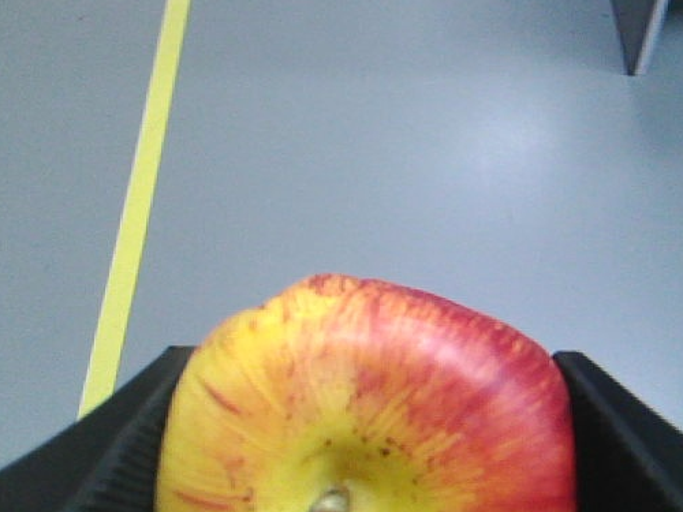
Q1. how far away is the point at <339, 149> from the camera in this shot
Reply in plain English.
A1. From where the picture was taken, the point at <339, 149> is about 1.40 metres away.

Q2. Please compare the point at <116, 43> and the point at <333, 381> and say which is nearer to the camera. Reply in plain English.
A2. Comparing the point at <116, 43> with the point at <333, 381>, the nearer to the camera is the point at <333, 381>.

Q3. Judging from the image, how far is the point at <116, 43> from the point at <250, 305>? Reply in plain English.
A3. The 3D distance between the point at <116, 43> and the point at <250, 305> comes to 0.80 metres.

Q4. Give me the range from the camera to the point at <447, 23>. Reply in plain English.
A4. Seen from the camera, the point at <447, 23> lies at a depth of 1.49 metres.

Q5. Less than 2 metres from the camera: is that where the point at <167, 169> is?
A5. Yes

